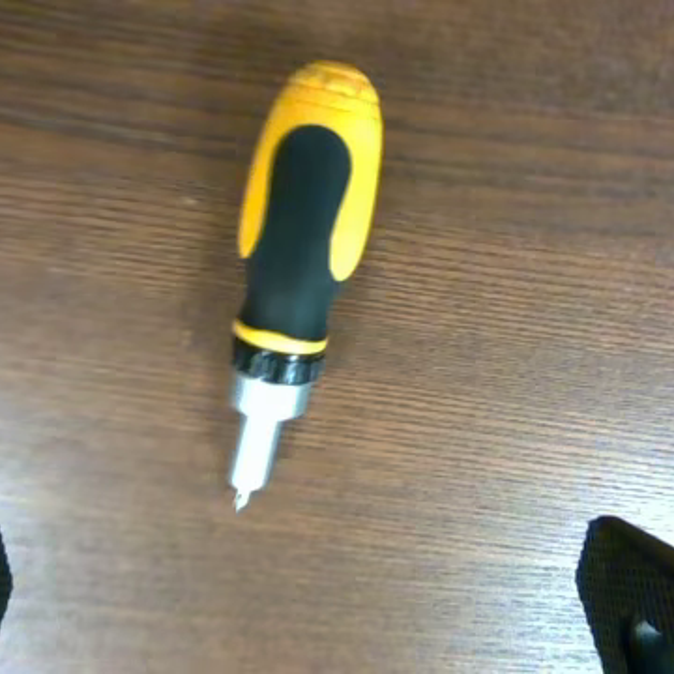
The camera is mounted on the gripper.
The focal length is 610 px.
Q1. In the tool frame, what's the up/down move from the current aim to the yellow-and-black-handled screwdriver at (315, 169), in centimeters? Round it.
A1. up: 5 centimeters

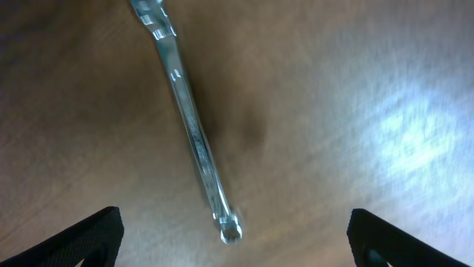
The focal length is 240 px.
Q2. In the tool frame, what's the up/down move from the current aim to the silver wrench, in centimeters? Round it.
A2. up: 7 centimeters

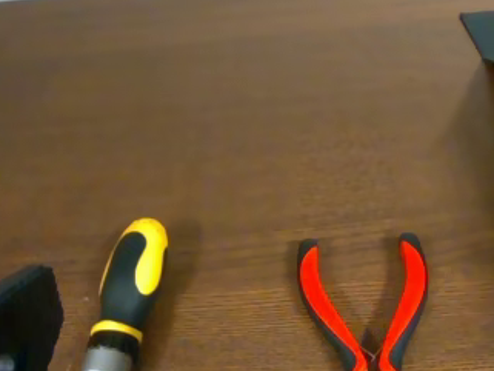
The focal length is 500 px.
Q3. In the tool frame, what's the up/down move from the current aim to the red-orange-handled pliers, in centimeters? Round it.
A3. down: 12 centimeters

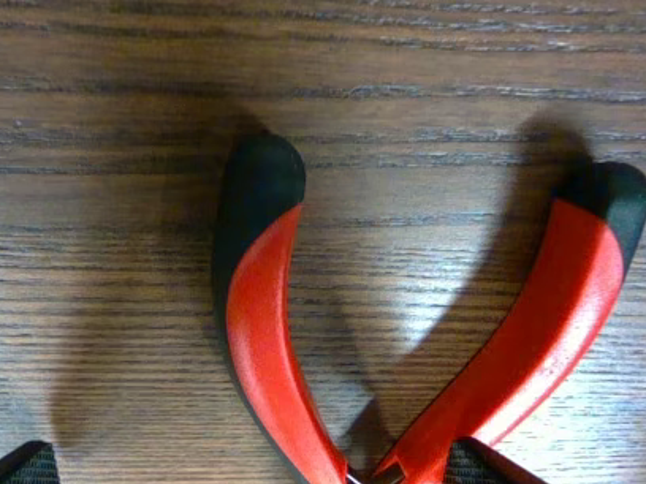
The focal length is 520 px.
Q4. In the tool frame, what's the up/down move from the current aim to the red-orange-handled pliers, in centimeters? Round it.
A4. up: 2 centimeters

